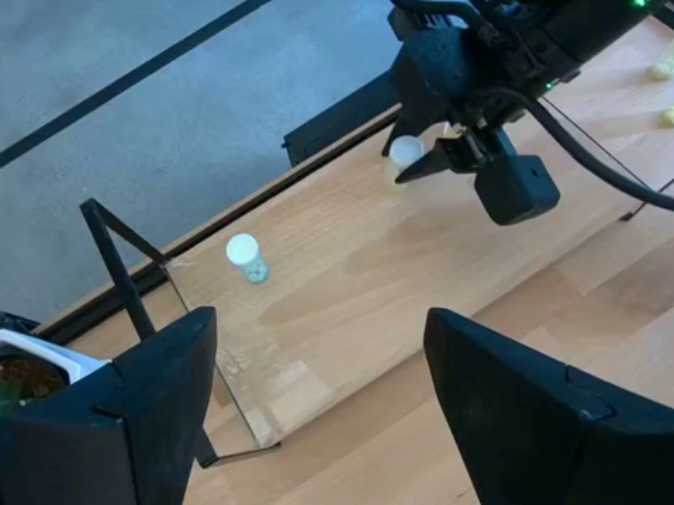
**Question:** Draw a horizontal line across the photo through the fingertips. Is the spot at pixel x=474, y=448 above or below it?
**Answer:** Below.

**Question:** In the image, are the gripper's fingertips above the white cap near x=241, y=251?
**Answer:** No.

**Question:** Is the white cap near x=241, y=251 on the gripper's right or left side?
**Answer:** Left.

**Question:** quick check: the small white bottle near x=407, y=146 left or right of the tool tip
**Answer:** Right.

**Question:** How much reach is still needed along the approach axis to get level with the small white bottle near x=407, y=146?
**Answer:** 29.0 cm.

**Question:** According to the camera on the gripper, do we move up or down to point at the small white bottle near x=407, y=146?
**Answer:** Up.

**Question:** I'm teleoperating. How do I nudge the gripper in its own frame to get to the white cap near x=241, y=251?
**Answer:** Left by 4.2 cm / down by 6.9 cm / forward by 25.7 cm.

